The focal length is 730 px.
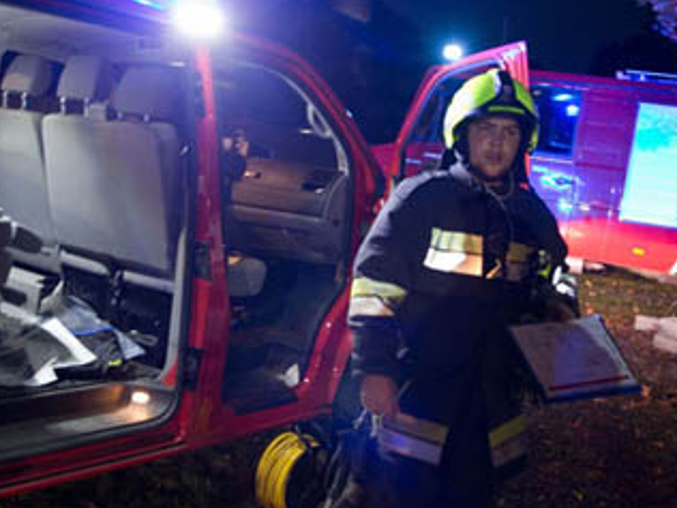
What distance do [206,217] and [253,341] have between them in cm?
116

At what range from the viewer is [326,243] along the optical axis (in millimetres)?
4464

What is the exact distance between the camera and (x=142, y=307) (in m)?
3.65

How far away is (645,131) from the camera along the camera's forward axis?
865 cm

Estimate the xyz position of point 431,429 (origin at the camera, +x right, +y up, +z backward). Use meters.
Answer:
(0.29, -0.56, -2.42)

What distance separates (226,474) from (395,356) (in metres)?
1.82

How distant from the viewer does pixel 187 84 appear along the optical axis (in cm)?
310

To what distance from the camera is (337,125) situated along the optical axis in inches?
152

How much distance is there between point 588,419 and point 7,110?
424 cm

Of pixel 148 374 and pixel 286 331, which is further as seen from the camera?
pixel 286 331

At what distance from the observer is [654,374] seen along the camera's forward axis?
6.31 m

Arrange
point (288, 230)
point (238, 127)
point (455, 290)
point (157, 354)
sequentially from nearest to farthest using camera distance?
point (455, 290)
point (157, 354)
point (288, 230)
point (238, 127)

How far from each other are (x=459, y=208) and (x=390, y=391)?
656 mm

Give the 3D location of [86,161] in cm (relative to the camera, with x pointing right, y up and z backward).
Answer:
(-123, 45, -343)

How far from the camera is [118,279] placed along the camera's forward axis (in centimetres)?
368

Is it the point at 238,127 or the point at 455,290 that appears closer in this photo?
the point at 455,290

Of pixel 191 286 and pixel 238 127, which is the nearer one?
pixel 191 286

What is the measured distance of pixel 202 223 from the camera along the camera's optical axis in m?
3.11

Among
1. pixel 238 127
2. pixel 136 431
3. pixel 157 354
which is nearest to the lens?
pixel 136 431

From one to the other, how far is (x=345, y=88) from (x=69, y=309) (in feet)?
62.9

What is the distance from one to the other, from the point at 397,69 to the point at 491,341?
23.1 meters

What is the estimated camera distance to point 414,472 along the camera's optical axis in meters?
2.47

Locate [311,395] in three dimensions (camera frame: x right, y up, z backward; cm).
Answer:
(-15, -72, -378)
